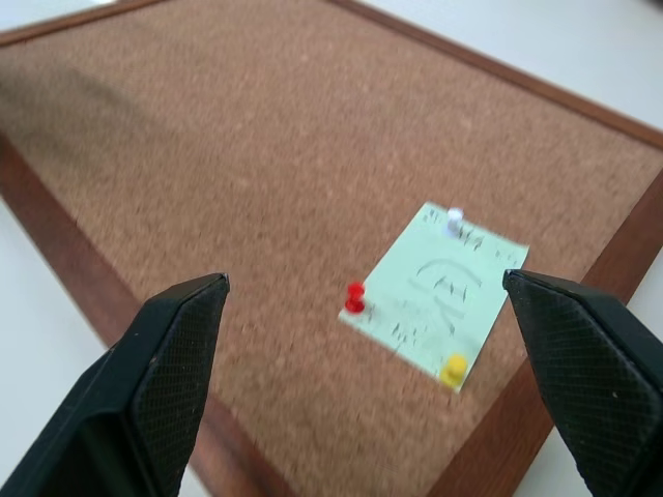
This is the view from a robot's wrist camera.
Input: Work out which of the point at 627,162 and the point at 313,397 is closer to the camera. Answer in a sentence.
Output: I'd say the point at 313,397.
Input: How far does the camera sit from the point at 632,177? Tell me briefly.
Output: Around 21.3 centimeters.
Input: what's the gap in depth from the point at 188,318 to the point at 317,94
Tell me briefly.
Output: Something like 17.2 centimeters.
